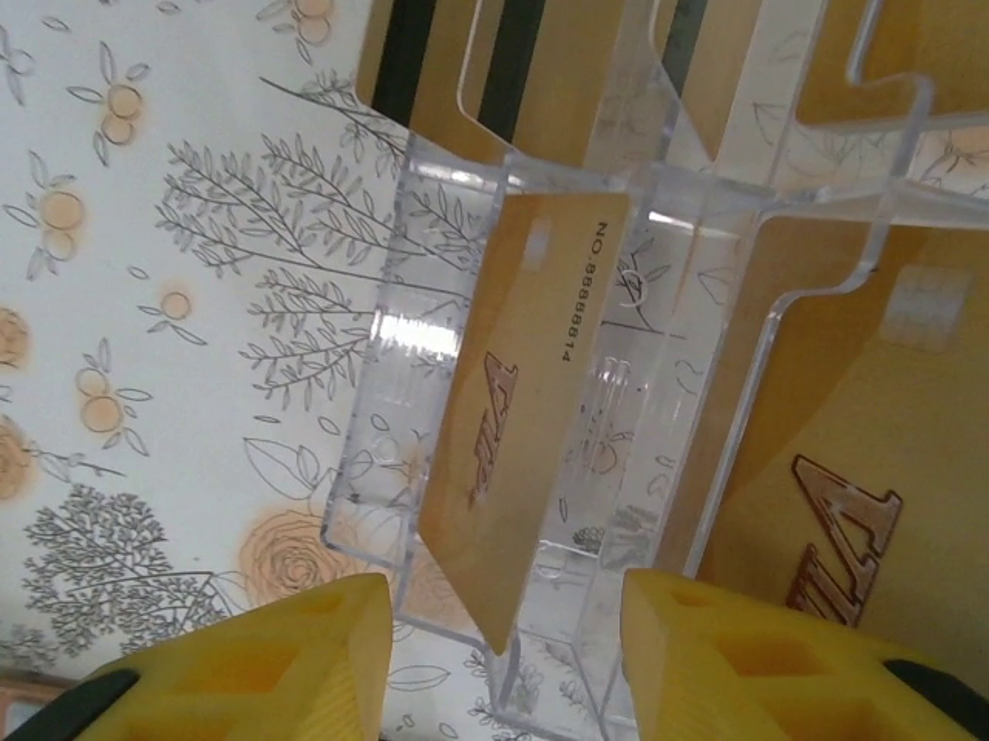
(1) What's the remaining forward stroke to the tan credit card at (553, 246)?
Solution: 45 mm
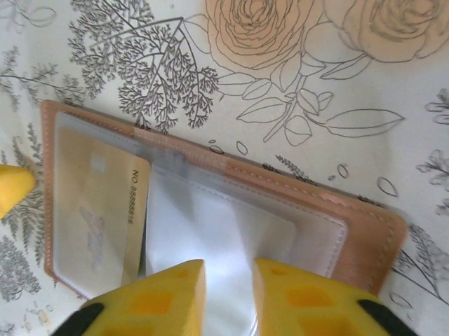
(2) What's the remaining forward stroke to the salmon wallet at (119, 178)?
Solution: 34 mm
